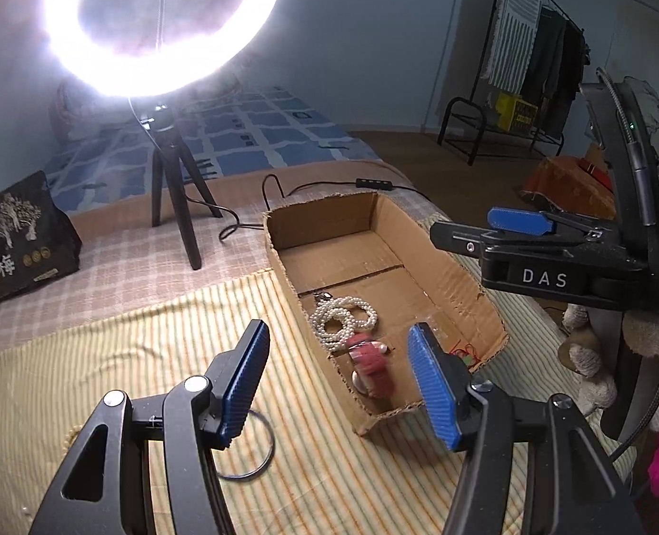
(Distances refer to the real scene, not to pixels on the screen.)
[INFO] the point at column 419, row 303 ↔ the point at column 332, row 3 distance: 165 centimeters
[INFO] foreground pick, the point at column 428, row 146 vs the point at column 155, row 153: the point at column 155, row 153
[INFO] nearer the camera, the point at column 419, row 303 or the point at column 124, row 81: the point at column 124, row 81
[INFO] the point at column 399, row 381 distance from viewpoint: 26 centimeters
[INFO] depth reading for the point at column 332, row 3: 110 centimeters
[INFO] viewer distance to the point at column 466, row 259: 40 centimeters
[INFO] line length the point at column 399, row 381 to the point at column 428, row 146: 182 centimeters
